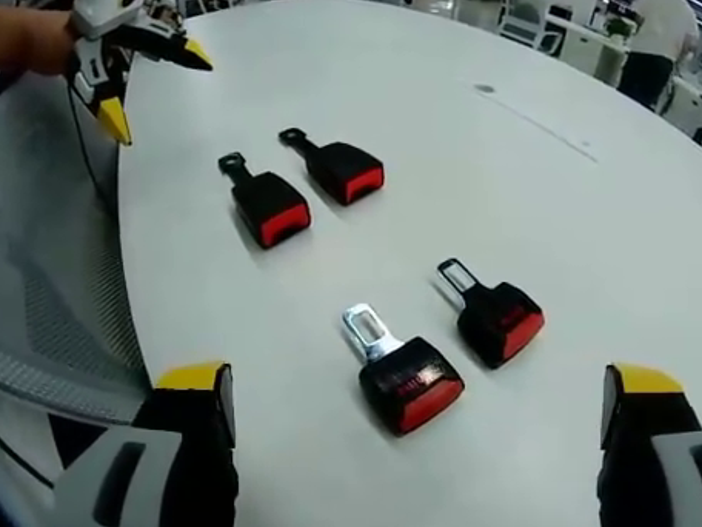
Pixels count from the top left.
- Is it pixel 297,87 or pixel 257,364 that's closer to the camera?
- Pixel 257,364 is nearer.
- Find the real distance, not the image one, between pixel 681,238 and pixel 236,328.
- 58.7 cm or so.
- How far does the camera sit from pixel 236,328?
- Depth: 22.8 cm.
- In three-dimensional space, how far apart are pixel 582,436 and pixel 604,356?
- Around 7.7 cm, point to point.
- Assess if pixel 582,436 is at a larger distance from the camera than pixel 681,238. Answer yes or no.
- No
